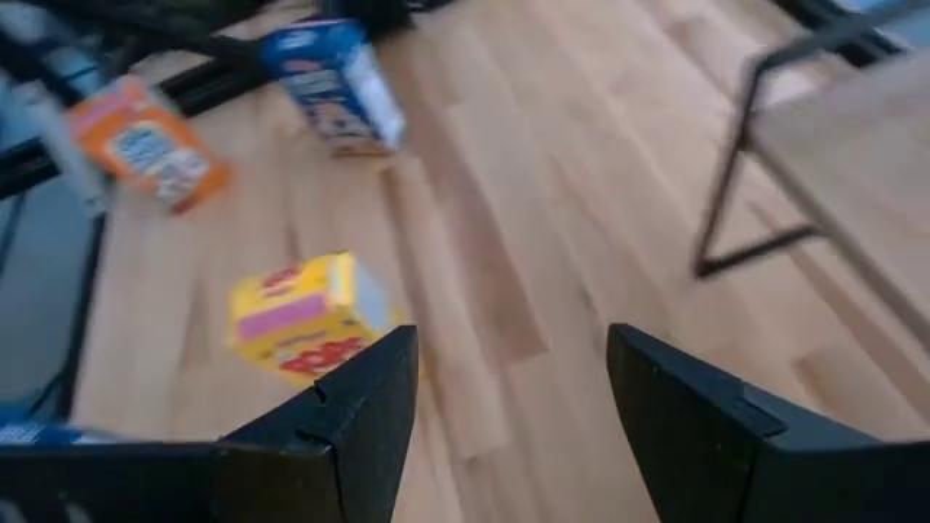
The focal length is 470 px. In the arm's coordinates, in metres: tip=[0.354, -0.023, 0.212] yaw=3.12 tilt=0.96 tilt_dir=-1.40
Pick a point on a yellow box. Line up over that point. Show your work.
Yellow box: pixel (311, 311)
Going straight down, the gripper lands at: (586, 480)
Gap right in the picture ≈ -0.126 m
Gap up in the picture ≈ 0.069 m
Picture right, in the arm's axes = (cos(yaw), sin(yaw)) = (cos(3.12), sin(3.12)) = (-1.000, 0.022)
Picture up, in the arm's axes = (-sin(yaw), cos(yaw)) = (-0.022, -1.000)
Move = gap right × picture right + gap up × picture up = -0.126 × (-1.000, 0.022) + 0.069 × (-0.022, -1.000) = (0.124, -0.072) m
Target = tip + move = (0.354, -0.023) + (0.124, -0.072) = (0.478, -0.095) m
Length of the move = √(0.124² + (-0.072)²) = 0.143 m
Lined up before the move (within 0.02 m)? 0.143 ≥ 0.02, so no
